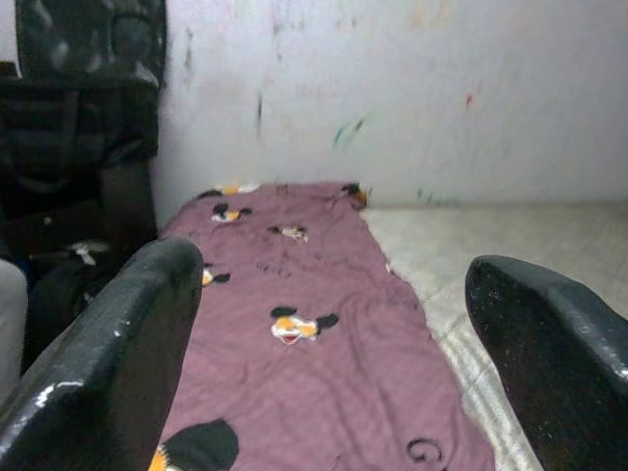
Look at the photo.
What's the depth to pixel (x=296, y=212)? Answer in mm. 1343 millimetres
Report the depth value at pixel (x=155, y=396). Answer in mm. 74 millimetres
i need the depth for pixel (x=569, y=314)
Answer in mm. 69 millimetres
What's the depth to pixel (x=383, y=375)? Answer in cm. 66.5 centimetres
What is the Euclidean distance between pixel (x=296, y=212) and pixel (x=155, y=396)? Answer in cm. 127.3 centimetres
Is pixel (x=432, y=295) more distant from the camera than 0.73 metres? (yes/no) Yes
